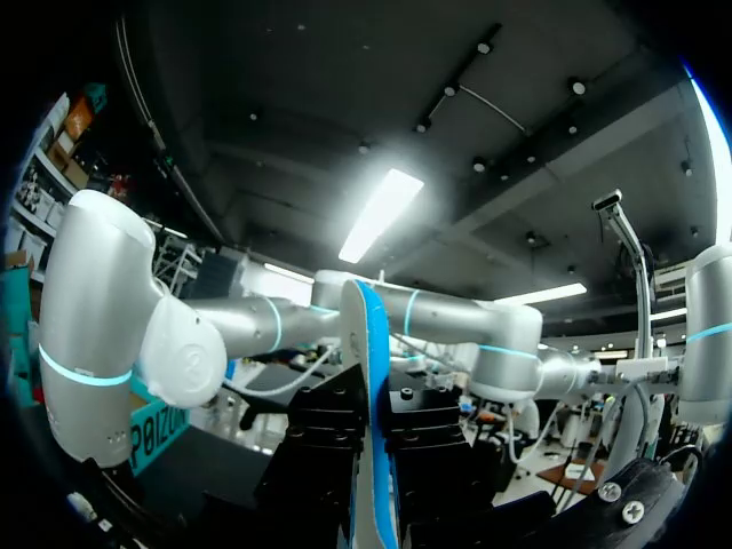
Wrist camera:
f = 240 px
Operator: Say how far the spot at pixel 446,232 is from the spot at pixel 285,187. Answer in metres. Leave out the unit.
Robot: 1.97
Operator: From where this photo was taken, how far away is the spot at pixel 566,305, in metres? Leave out the unit.
Robot: 3.55
Operator: Work out how far the spot at pixel 446,232 is from the camera's viewpoint. Answer in metres. Leave out the unit.
Robot: 2.49
Operator: Give me the depth of the spot at pixel 294,184. Answer in metres. Leave out the unit.
Robot: 2.58
Operator: Between the spot at pixel 444,283 and the spot at pixel 416,105, which is at greater depth?
Robot: spot at pixel 444,283
Operator: What distance is there between the spot at pixel 444,283 and the spot at pixel 416,105, in metres? Leave out the unit.
Robot: 3.17
Operator: how far away is the spot at pixel 285,187 from the camera in this shot
Answer in metres. Leave out the unit.
Robot: 2.66
Operator: Any idea how far the spot at pixel 283,233 is from the spot at pixel 566,305, in metres? Leave out the unit.
Robot: 5.38
